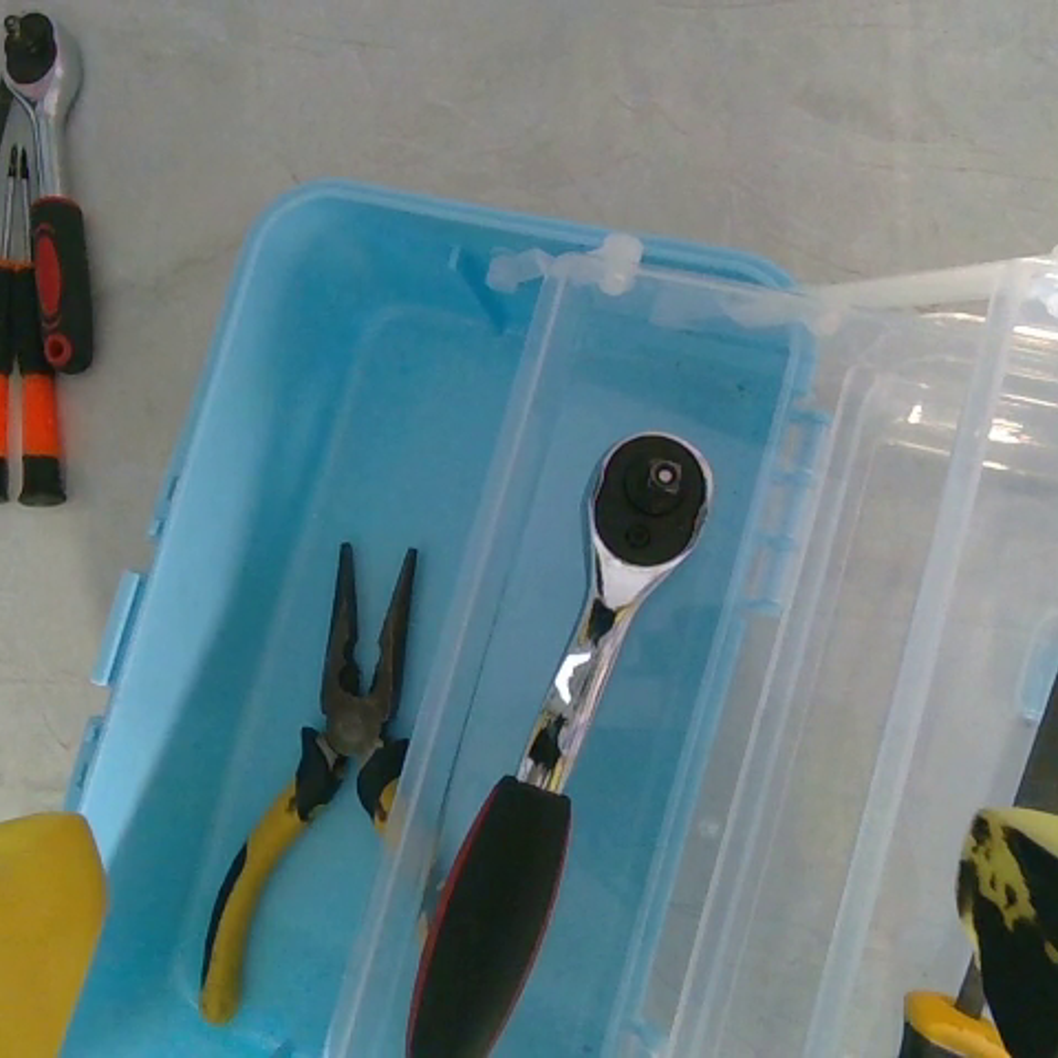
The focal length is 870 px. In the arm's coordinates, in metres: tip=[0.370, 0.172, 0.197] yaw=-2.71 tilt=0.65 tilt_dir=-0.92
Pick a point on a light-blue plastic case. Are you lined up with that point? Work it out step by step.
Light-blue plastic case: at (294, 329)
Spot straight below the gripper: (622, 741)
Error right in the picture ≈ -0.093 m
Error up in the picture ≈ 0.125 m
Picture right, in the arm's axes = (cos(yaw), sin(yaw)) = (cos(-2.71), sin(-2.71)) = (-0.908, -0.418)
Picture up, in the arm's axes = (-sin(yaw), cos(yaw)) = (0.418, -0.908)
Move = error right * picture right + error up * picture up = -0.093 * (-0.908, -0.418) + 0.125 * (0.418, -0.908) = (0.137, -0.075) m
Target = tip + move = (0.370, 0.172) + (0.137, -0.075) = (0.507, 0.097) m
Distance to move = sqrt(0.137^2 + (-0.075)^2) = 0.156 m
Lined up (within 0.02 m)? 0.156 >= 0.02, so no
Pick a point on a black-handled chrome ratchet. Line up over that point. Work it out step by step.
Black-handled chrome ratchet: at (580, 662)
Spot straight below the gripper: (622, 741)
Error right in the picture ≈ -0.003 m
Error up in the picture ≈ 0.024 m
Picture right, in the arm's axes = (cos(yaw), sin(yaw)) = (cos(-2.71), sin(-2.71)) = (-0.908, -0.418)
Picture up, in the arm's axes = (-sin(yaw), cos(yaw)) = (0.418, -0.908)
Move = error right * picture right + error up * picture up = -0.003 * (-0.908, -0.418) + 0.024 * (0.418, -0.908) = (0.013, -0.021) m
Target = tip + move = (0.370, 0.172) + (0.013, -0.021) = (0.383, 0.151) m
Distance to move = sqrt(0.013^2 + (-0.021)^2) = 0.025 m
Lined up to begin with (within 0.02 m)? 0.025 >= 0.02, so no
